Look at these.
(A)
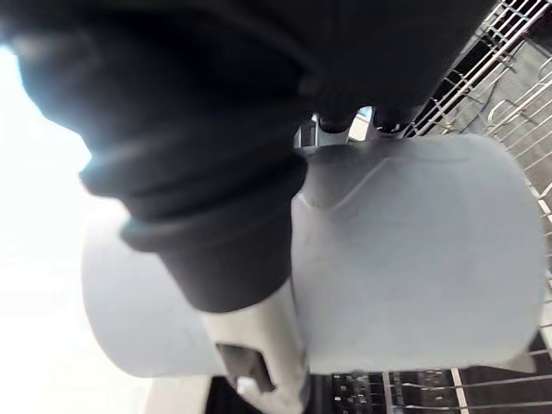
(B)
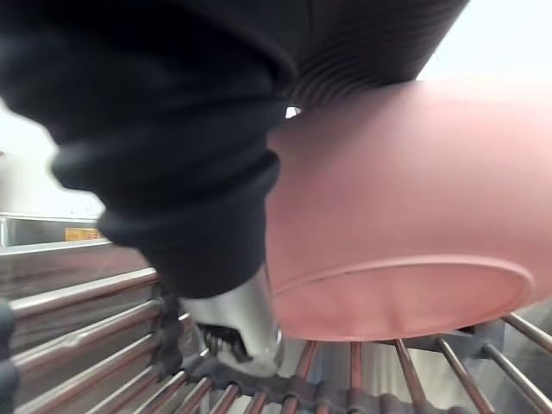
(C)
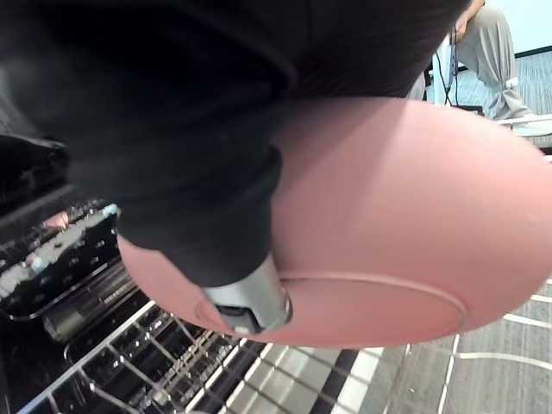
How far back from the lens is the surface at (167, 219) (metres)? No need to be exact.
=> 0.05 metres
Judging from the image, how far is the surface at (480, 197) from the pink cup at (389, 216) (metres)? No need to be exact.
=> 0.03 metres
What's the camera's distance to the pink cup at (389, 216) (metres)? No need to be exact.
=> 0.07 metres
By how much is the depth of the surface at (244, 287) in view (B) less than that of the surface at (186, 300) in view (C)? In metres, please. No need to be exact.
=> 0.06 metres
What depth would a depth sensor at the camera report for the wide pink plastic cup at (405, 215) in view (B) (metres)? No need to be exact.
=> 0.08 metres
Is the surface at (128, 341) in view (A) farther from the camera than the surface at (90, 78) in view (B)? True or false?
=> True
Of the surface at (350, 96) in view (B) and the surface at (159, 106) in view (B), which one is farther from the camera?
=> The surface at (350, 96) in view (B)
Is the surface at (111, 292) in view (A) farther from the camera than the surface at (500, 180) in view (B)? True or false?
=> True
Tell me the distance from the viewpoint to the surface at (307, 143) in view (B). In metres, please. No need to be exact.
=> 0.08 metres
